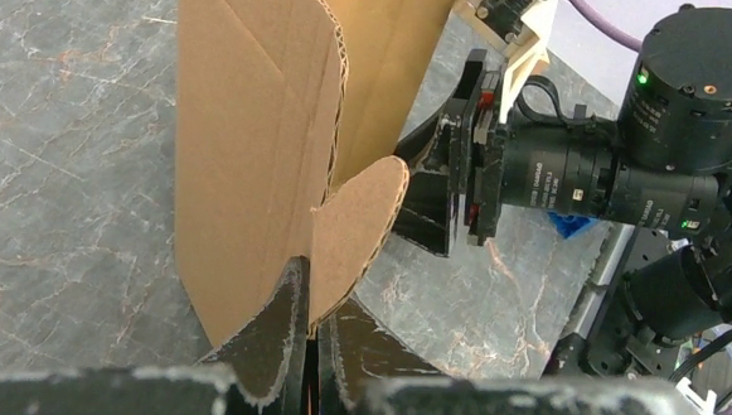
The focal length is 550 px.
- Euclidean distance pixel <686, 362> to pixel <684, 170> (centimeters): 25.2
- Euclidean pixel <38, 93>–pixel <265, 326> (centimeters): 33.7
- pixel <38, 93> depth from viewpoint (centimeters): 34.6
- nearest pick (pixel <686, 362>, pixel <265, 326>): pixel <265, 326>
- pixel <716, 273> camera range (centimeters): 39.2
- line length pixel <52, 172> to pixel <716, 273> (centimeters): 44.6
- larger camera distance pixel <52, 172> or pixel <684, 170>: pixel <52, 172>
- pixel <245, 67> depth (from camera) (centimeters): 15.8
